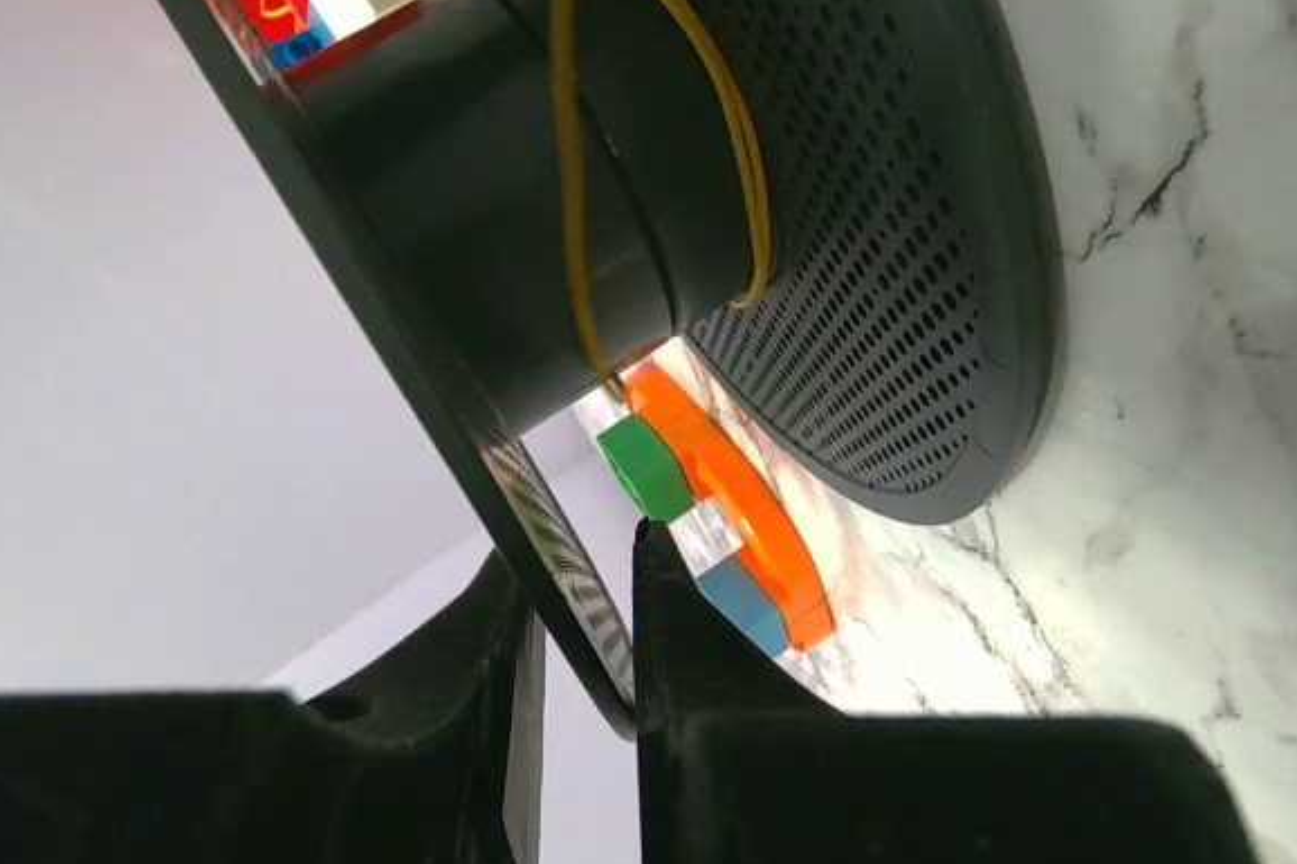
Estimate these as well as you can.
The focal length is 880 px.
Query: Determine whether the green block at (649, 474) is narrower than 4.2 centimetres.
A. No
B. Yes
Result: B
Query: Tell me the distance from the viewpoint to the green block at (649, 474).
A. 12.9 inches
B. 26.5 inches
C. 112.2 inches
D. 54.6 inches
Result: A
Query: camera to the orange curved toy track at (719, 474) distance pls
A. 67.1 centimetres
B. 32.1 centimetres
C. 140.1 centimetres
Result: B
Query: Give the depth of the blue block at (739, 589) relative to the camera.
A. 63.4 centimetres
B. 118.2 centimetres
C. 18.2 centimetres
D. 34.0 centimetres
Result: D
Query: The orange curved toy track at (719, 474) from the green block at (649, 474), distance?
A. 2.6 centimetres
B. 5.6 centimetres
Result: A
